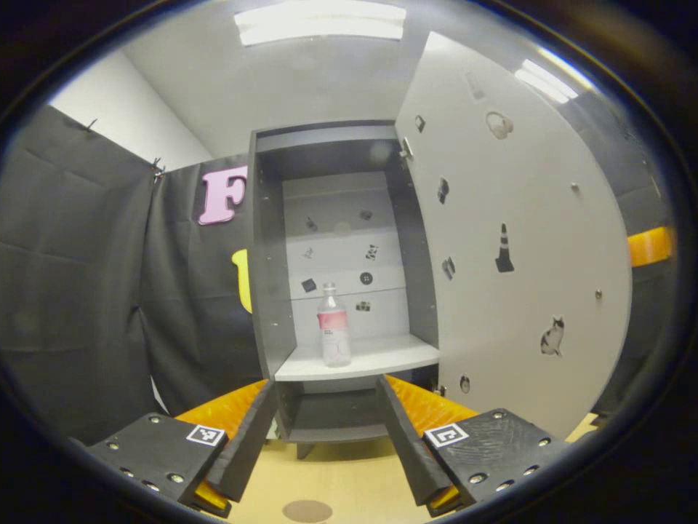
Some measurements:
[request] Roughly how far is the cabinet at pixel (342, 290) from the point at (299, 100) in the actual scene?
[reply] 240.6cm
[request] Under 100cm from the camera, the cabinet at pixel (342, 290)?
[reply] Yes
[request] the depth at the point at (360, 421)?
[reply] 48.6cm
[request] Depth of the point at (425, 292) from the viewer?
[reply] 57.3cm
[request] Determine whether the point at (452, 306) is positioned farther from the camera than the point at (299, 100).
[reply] No
